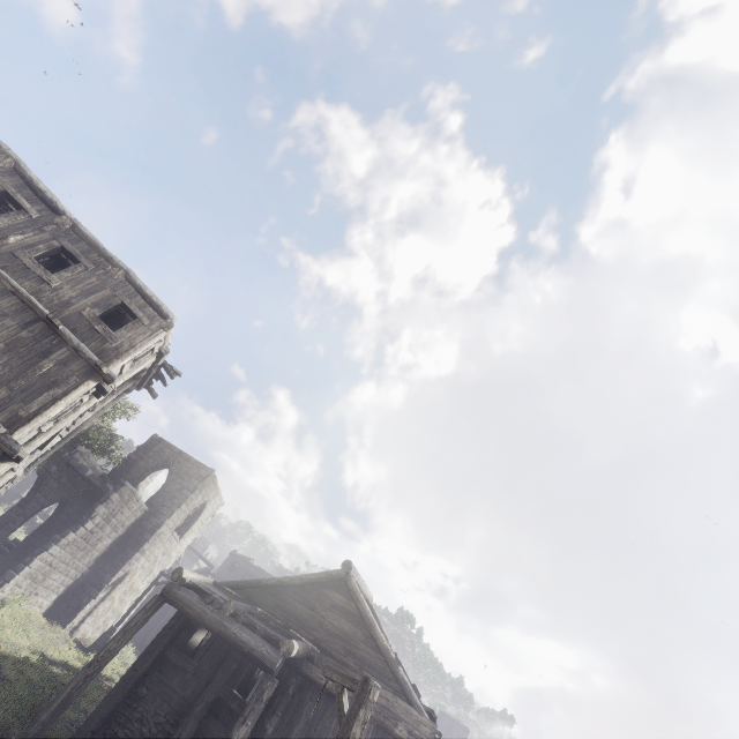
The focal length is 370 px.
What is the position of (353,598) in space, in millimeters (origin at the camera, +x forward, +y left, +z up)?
(13344, 563, -8277)

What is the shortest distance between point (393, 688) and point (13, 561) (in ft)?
75.3

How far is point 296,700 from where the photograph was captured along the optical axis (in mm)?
11484

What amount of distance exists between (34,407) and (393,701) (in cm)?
1359

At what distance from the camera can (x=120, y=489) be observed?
70.5 ft

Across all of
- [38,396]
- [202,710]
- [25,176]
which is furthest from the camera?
[25,176]

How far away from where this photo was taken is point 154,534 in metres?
24.5

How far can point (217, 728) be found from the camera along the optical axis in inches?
431

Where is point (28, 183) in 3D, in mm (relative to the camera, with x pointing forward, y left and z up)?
(11789, 10886, 5950)

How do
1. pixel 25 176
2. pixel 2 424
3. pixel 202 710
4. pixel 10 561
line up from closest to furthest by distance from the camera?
pixel 2 424, pixel 202 710, pixel 25 176, pixel 10 561

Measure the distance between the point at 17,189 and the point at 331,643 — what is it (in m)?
17.9

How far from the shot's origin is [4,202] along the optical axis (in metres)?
13.0

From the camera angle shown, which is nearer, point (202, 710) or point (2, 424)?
point (2, 424)

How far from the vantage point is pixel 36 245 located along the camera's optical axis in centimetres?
1138

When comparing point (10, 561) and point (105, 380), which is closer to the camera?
point (105, 380)

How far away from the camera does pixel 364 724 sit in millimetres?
6559

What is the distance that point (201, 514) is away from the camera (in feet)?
95.8

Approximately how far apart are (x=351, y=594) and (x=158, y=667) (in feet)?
21.7

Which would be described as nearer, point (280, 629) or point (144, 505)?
point (280, 629)

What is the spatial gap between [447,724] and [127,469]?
2040 inches

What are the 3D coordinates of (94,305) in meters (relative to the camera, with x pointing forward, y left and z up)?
(11.83, 8.82, 2.05)

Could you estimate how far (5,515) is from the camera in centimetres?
1945

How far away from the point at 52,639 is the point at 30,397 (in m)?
17.7
